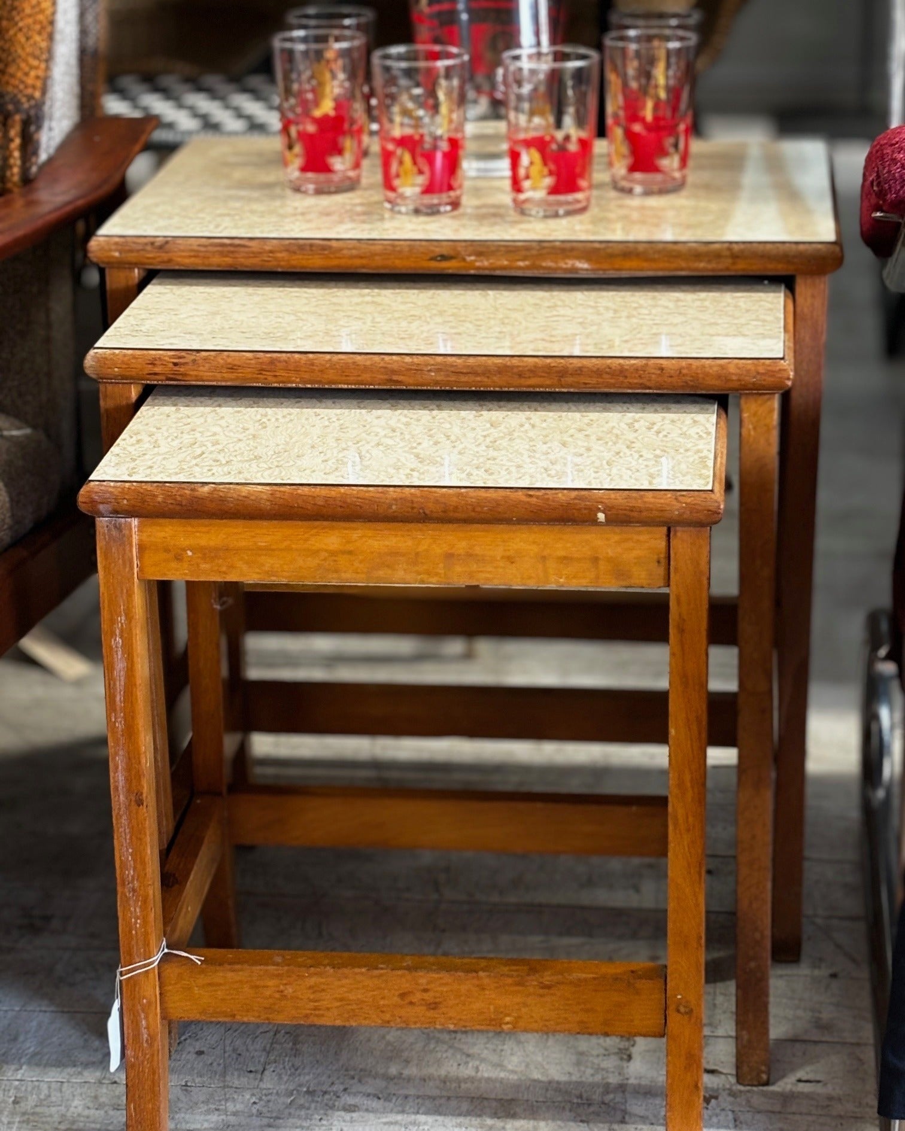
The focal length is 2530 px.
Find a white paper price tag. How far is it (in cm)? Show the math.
Pixel: (114, 1033)
Endpoints: (114, 1071), (118, 982)
Apparent size = √((118 − 114)² + (1071 − 982)²) = 89 px
Actual size ≈ 5.9 cm
Depth = focal length × actual size / apparent size = 2530 × 5.9 / 89 = 167.7 cm
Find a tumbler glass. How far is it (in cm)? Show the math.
Pixel: (551, 128)
Endpoints: (551, 49), (551, 214)
Apparent size = 214 − 49 = 165 px
Actual size ≈ 11.4 cm
Depth = focal length × actual size / apparent size = 2530 × 11.4 / 165 = 174.8 cm
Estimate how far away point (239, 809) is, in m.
1.864
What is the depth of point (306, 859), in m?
2.050
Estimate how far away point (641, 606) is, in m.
2.000
